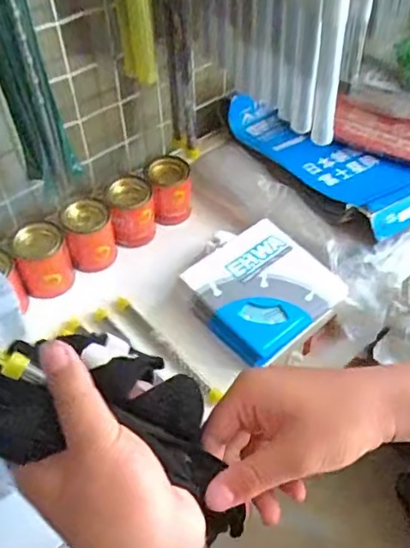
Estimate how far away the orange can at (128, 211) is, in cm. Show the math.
Edge pixels: (124, 176), (141, 246)
True span ≈ 8.6 cm
Span in the image = √((141 - 124)² + (246 - 176)²) = 72 px
Focal length ≈ 530 px
Depth = focal length × true span / span in the image = 530 × 8.6 / 72 = 63.3 cm
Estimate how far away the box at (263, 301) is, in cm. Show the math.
Edge pixels: (212, 333), (309, 253)
True span ≈ 13.7 cm
Span in the image = √((309 - 212)² + (333 - 253)²) = 126 px
Depth = focal length × true span / span in the image = 530 × 13.7 / 126 = 57.6 cm
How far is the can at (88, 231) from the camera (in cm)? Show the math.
Edge pixels: (79, 200), (101, 271)
True span ≈ 8.4 cm
Span in the image = √((101 - 79)² + (271 - 200)²) = 74 px
Depth = focal length × true span / span in the image = 530 × 8.4 / 74 = 60.2 cm
